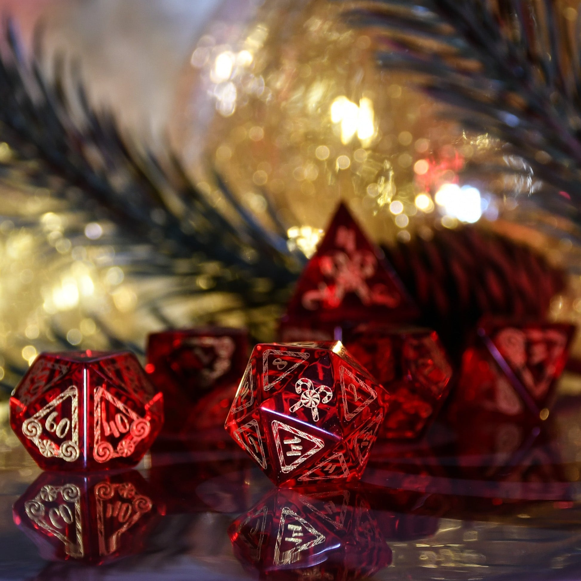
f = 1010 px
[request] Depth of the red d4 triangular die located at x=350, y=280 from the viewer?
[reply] That's 152 mm.
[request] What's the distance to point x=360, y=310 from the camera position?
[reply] It's about 152 mm away.
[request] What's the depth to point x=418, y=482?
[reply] It's about 121 mm away.
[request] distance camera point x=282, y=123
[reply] Estimated at 167 mm.
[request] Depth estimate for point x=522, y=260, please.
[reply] Depth: 161 mm.
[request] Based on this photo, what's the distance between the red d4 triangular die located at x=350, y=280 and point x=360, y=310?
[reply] They're about 5 mm apart.
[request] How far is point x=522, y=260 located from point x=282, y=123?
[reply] It comes to 45 mm.
